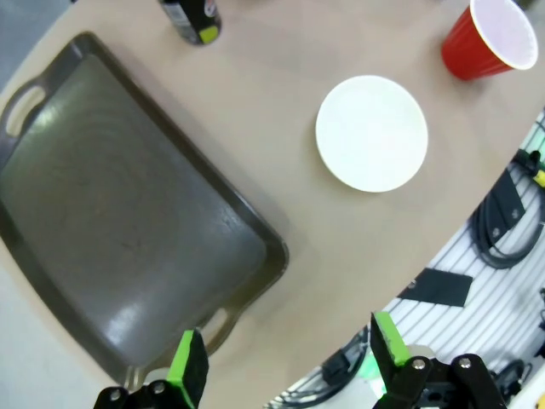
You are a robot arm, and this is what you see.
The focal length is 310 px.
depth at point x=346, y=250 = 32.5 centimetres
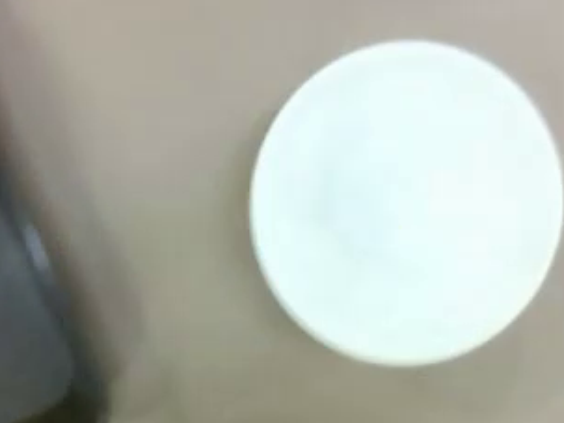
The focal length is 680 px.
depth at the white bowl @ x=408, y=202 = 25.8 centimetres
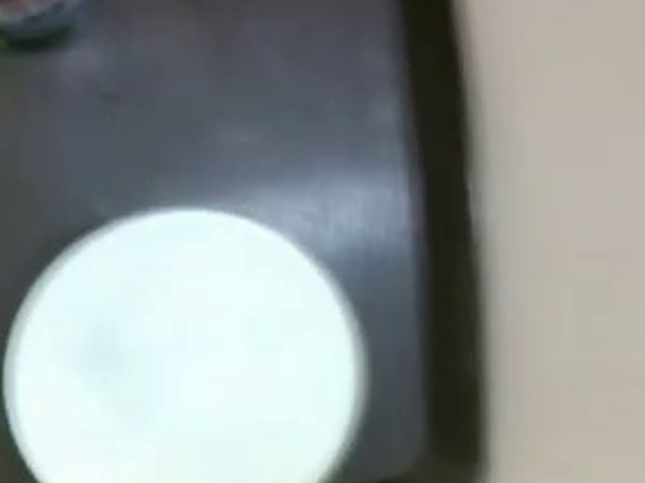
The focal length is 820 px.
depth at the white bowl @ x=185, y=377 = 25.2 centimetres
